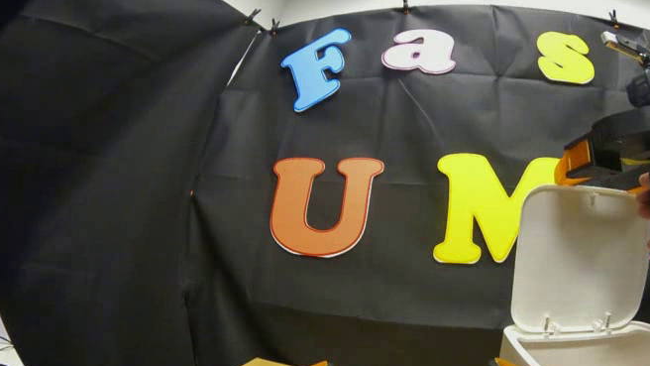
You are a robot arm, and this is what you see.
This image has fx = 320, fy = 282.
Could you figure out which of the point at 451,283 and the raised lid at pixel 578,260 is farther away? the point at 451,283
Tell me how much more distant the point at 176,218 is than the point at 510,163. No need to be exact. 17cm
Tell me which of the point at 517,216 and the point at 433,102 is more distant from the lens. the point at 433,102
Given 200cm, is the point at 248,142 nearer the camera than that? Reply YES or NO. YES
